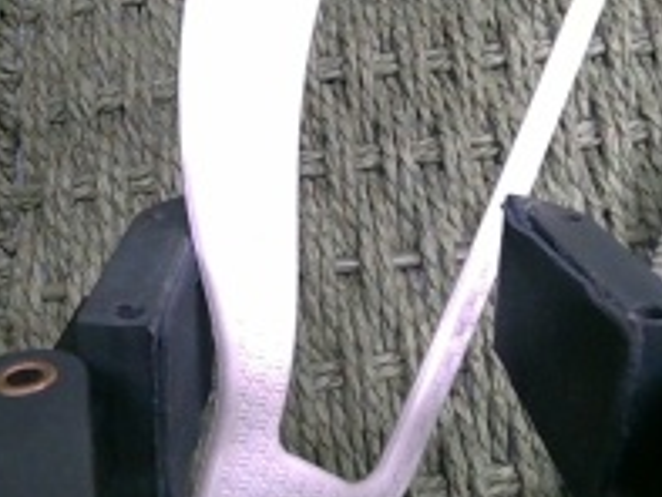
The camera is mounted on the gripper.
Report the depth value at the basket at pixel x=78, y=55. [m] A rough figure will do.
0.17
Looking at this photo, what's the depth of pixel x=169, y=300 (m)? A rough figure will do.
0.08
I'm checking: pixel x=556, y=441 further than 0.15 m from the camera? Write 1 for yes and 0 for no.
0
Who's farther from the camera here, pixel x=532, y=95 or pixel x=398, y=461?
pixel x=532, y=95
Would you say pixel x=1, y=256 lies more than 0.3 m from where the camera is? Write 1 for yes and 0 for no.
0
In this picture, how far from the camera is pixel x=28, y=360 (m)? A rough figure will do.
0.07
